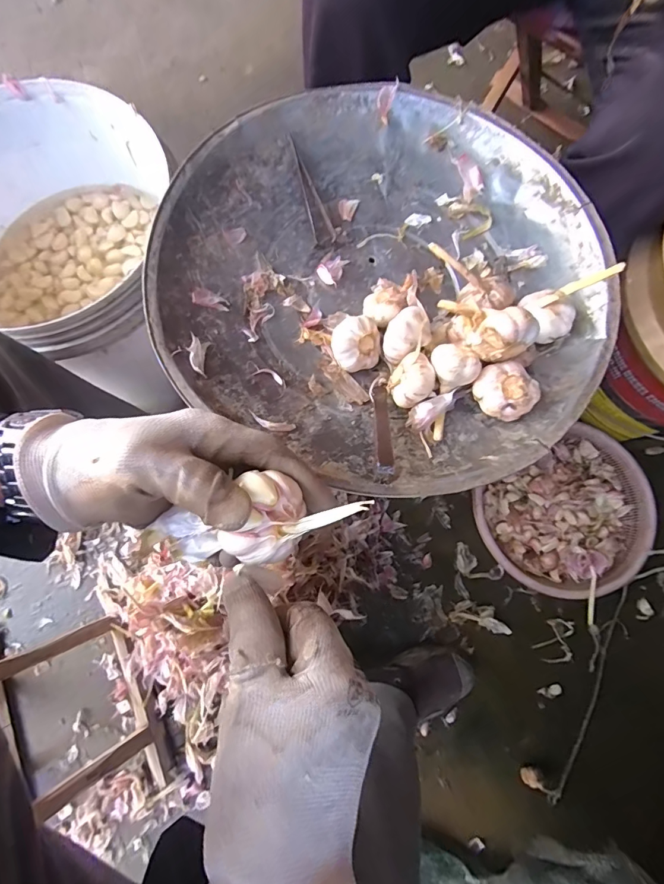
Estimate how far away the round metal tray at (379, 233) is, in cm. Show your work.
Opposite edges: (143, 290), (621, 290)
True span ≈ 44.7 cm
Span in the image = 621 - 143 = 478 px
Focal length ≈ 410 px
Depth = focal length · true span / span in the image = 410 · 44.7 / 478 = 38.3 cm
